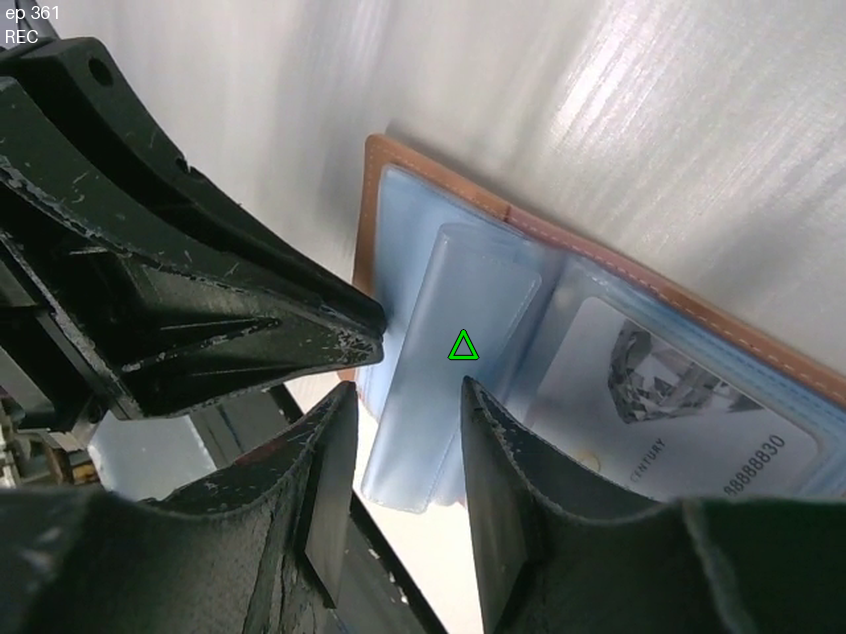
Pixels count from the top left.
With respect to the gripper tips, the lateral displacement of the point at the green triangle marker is 0.015 m right.
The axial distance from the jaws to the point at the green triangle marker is 0.009 m.
